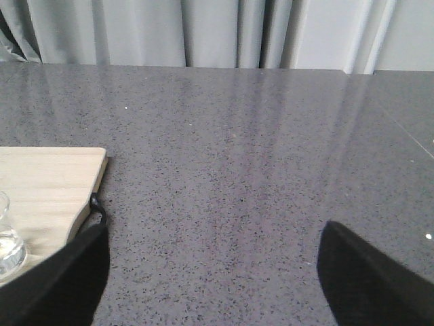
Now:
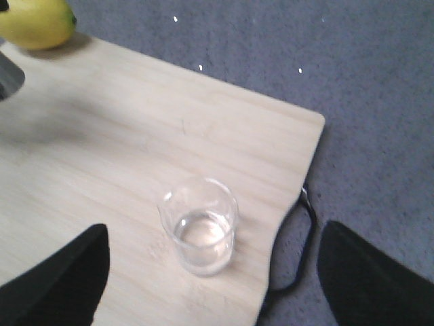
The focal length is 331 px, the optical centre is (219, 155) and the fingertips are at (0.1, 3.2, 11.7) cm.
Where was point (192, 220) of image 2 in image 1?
out of view
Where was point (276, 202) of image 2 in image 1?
[67, 211]
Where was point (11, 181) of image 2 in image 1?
out of view
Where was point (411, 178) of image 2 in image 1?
[178, 171]
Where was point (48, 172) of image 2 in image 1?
out of view
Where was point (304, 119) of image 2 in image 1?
[88, 153]
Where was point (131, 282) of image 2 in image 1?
out of view
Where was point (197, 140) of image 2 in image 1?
out of view
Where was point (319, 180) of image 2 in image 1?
[110, 191]
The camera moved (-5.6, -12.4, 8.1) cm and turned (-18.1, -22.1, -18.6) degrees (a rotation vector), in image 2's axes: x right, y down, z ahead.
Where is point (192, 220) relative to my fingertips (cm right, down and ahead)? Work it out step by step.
In image 1: out of view, so can't triangulate
Estimated depth ~ 26.9 cm
Right of the camera = (x - centre x) * depth / focal length = (192 - 219) * 26.9 / 331 = -2.2 cm
Down from the camera = (y - centre y) * depth / focal length = (220 - 155) * 26.9 / 331 = 5.3 cm
Offset = (right, down, depth) - fingertips = (-2.2, 5.3, 26.9) - (0.1, 3.2, 11.7) = (-2.3, 2.1, 15.2) cm
Would the fingertips close on that exact spot? no
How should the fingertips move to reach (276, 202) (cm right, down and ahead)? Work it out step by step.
In image 1: (67, 211)
Lens distortion: small
Corrected for the turn = (67, 211) rotated by (18.1, 22.1, 18.6) degrees = (209, 78)
Shift in y = 78 - 202 = -124 px
Pixels from centre = 78 - 155 = -77 px
Depth = (focal length * move down - pixels from centre * move ahead) / shift = (331 * (-12.4) - (-77) * 8.1) / (-124) = (-4104.4 - (-623.7)) / (-124) = -3480.7 / (-124) = 28.1 cm
Right of the camera = (x - centre x) * depth / focal length = (276 - 219) * 28.1 / 331 = 4.8 cm
Down from the camera = (y - centre y) * depth / focal length = (202 - 155) * 28.1 / 331 = 4.0 cm
Offset = (right, down, depth) - fingertips = (4.8, 4.0, 28.1) - (0.1, 3.2, 11.7) = (4.7, 0.8, 16.4) cm
Would the fingertips close on that exact spot? no
